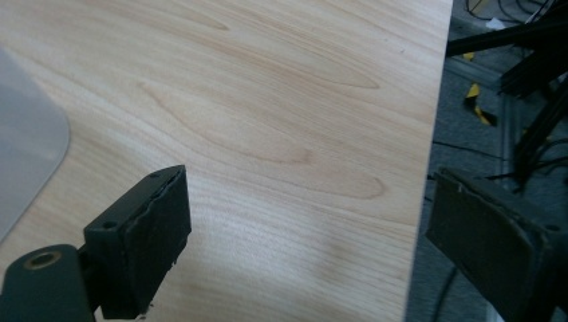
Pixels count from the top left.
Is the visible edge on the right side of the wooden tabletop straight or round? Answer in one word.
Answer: Straight
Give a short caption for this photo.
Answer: Gripper above a wooden tabletop
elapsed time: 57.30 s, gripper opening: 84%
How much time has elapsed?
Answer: The elapsed time is 57.30 s.
Please give distance of the spot at (x=26, y=161) from the spot at pixel (x=89, y=74). I need it in inches.
Answer: 2.0 inches.
Tell me if the spot at pixel (x=338, y=209) is farther away than the spot at pixel (x=509, y=20). Yes or no?
Answer: No.
If I'm looking through this camera, how far away is the spot at (x=26, y=161) in inches?
Answer: 5.1 inches.
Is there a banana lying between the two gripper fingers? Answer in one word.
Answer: No
